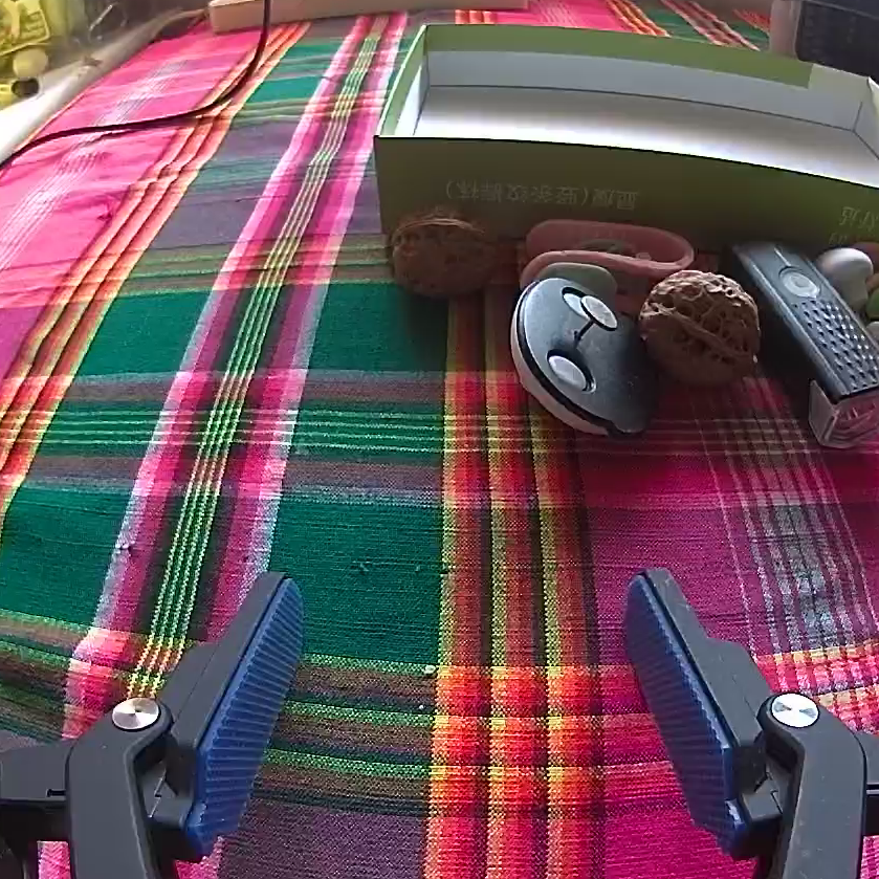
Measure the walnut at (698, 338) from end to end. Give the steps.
Physical size ≈ 2.8 cm
Endpoints: (698, 271), (698, 386)
Size in the image = 386 - 271 = 115 px
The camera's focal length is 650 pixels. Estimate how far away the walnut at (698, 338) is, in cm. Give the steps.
Distance from the camera = focal length · physical size / size in the image = 650 · 2.8 / 115 = 15.8 cm
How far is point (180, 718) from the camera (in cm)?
7.2
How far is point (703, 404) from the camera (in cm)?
15.8
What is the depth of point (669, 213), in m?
0.19
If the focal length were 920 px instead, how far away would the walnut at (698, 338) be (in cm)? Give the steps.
Distance from the camera = focal length · physical size / size in the image = 920 · 2.8 / 115 = 22.4 cm
